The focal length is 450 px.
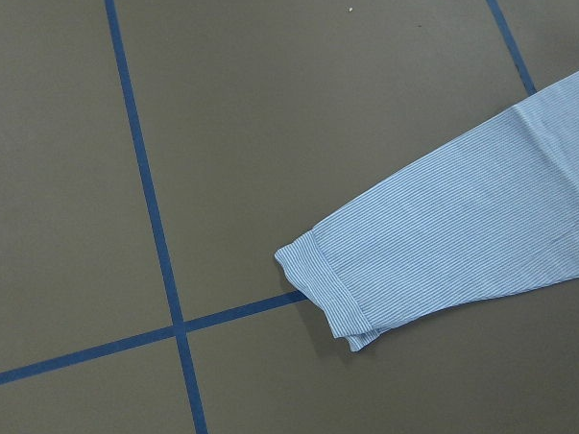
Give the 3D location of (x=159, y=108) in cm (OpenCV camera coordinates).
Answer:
(-13.3, -11.1, 45.8)

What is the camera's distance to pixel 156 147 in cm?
44.8

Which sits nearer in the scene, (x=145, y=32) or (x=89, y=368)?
(x=89, y=368)

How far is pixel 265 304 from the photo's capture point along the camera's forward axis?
1.356ft

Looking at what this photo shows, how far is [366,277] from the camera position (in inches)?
16.30

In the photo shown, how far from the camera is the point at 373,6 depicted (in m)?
0.49

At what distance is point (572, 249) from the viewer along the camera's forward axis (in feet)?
1.39

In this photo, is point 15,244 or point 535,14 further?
point 535,14

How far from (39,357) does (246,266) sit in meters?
0.20

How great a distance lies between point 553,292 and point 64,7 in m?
0.58

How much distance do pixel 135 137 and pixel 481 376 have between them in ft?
1.31

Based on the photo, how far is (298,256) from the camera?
0.42m

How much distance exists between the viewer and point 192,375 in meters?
0.40

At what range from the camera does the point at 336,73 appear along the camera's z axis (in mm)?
467

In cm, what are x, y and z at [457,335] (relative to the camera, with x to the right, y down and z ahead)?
(15.3, 10.8, 40.8)

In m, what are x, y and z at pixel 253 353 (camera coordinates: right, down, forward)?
(-0.033, 0.124, 0.403)

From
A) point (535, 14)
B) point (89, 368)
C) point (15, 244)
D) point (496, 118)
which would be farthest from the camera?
point (535, 14)

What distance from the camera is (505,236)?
16.84 inches

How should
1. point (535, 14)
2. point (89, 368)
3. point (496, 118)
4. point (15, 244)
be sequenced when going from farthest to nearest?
point (535, 14), point (496, 118), point (15, 244), point (89, 368)

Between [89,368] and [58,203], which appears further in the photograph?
[58,203]

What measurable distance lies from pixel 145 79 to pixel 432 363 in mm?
397

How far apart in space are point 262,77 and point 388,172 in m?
0.16

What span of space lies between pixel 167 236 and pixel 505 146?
0.34m
